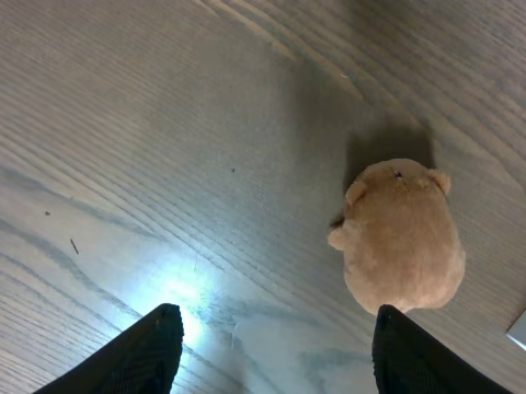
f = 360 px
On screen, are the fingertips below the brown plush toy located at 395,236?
Yes.
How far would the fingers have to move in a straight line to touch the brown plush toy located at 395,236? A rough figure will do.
15 cm.
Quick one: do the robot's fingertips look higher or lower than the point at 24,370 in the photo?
Higher.
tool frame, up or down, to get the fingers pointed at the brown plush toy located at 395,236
Down.
